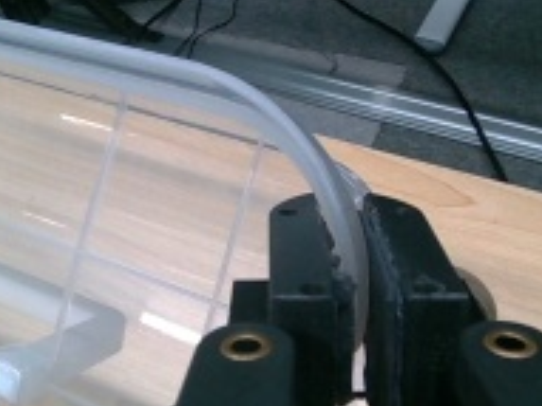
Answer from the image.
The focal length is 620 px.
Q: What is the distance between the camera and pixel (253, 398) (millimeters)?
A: around 61 mm
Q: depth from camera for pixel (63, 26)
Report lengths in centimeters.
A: around 151 cm
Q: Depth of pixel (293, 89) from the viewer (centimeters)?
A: around 132 cm
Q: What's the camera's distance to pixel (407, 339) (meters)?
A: around 0.08 m
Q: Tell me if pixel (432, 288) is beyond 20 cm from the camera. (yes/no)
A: no
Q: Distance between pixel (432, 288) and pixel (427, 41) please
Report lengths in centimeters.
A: around 133 cm
